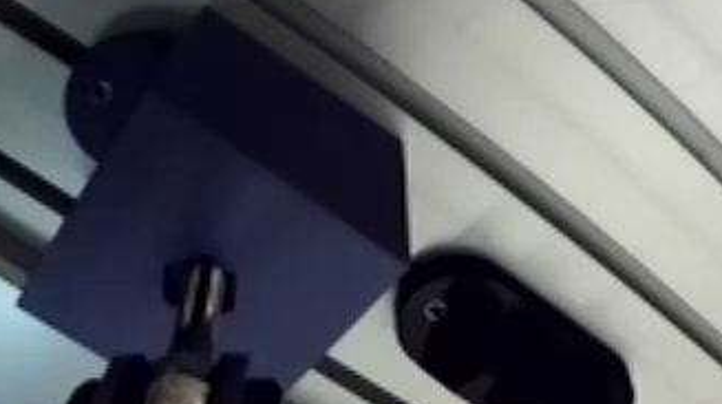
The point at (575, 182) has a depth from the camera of 26.8 centimetres.
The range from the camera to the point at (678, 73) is 24.9 centimetres.
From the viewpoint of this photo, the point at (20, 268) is 28.0 centimetres away.
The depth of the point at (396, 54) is 24.9 centimetres.
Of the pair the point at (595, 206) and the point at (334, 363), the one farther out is the point at (334, 363).
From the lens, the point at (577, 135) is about 26.1 centimetres away.
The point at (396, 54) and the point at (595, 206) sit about 8.3 centimetres from each other.
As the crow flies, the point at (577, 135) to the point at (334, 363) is 12.5 centimetres.
